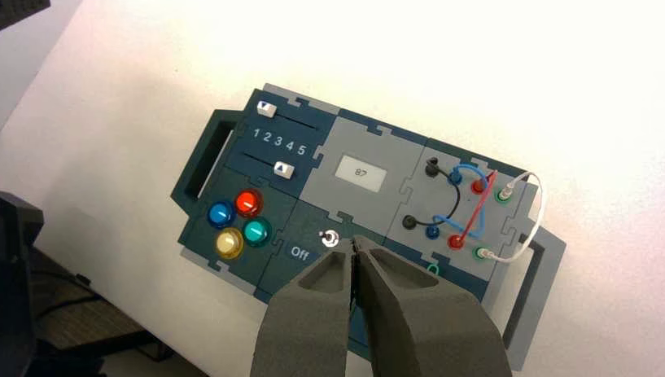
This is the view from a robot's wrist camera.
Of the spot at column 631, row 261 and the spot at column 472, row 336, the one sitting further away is the spot at column 631, row 261.
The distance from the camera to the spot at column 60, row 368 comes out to 42.9 centimetres.
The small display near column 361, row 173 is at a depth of 36.2 centimetres.
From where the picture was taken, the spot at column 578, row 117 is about 41.2 centimetres away.
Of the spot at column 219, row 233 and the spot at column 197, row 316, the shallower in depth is the spot at column 219, row 233.
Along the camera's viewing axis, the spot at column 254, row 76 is 52.7 centimetres out.
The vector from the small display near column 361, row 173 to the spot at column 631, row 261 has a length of 30.1 centimetres.
